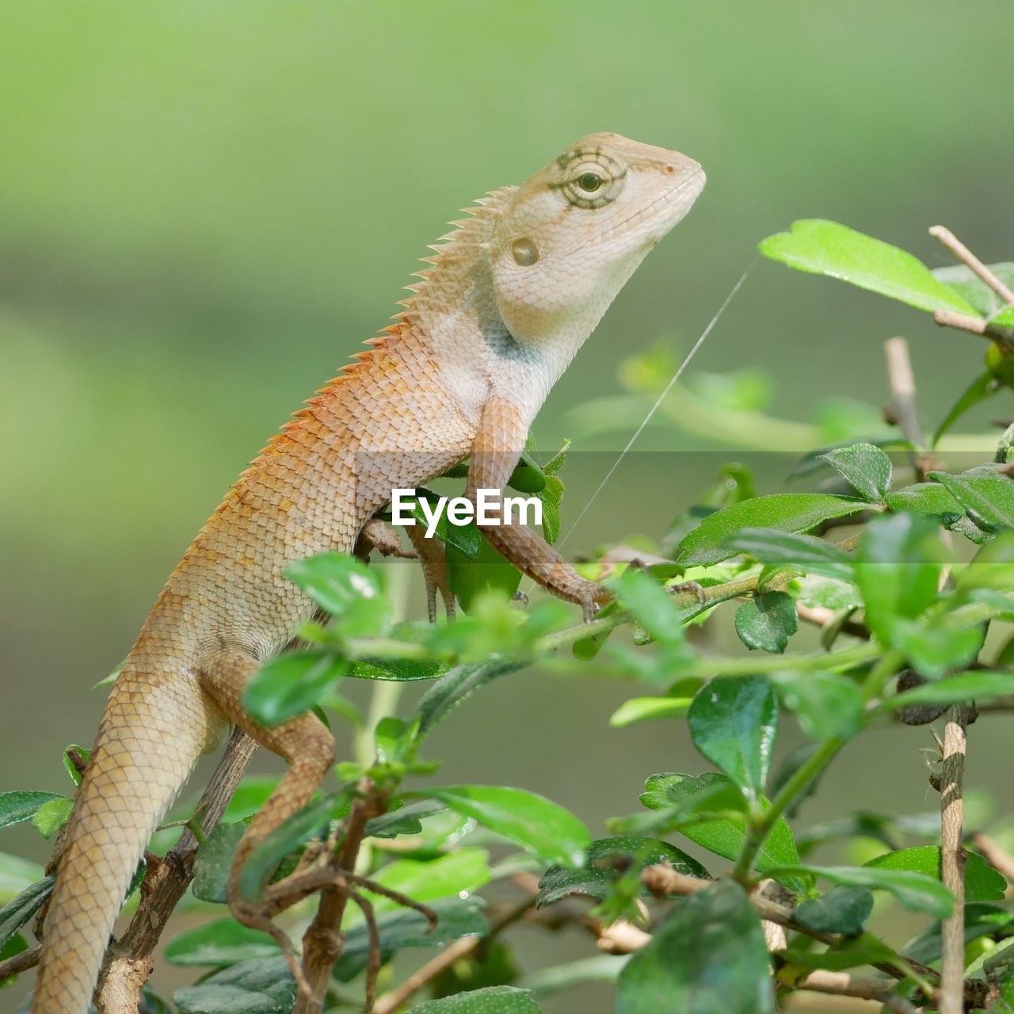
**Question:** Sanity check: how long is the green leaf at pixel <861, 264> really, in mm? Just the number.
**Answer:** 29

